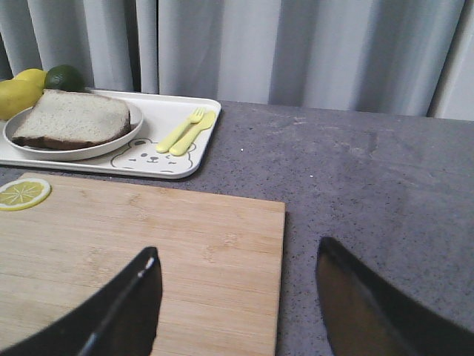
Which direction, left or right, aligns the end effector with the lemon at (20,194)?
I'd say left.

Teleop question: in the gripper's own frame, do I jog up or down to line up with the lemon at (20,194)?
For pointing at the lemon at (20,194), the required vertical shift in the gripper's frame is down.

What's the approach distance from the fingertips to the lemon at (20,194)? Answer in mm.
Still 279 mm.

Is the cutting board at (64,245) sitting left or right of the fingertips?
Easy: left.

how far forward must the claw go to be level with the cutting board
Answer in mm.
Approx. 209 mm.

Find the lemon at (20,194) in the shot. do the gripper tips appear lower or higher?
In the shot, the gripper tips appear lower than the lemon at (20,194).

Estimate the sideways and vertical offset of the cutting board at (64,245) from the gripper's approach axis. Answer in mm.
Move 170 mm to the left and 123 mm down.

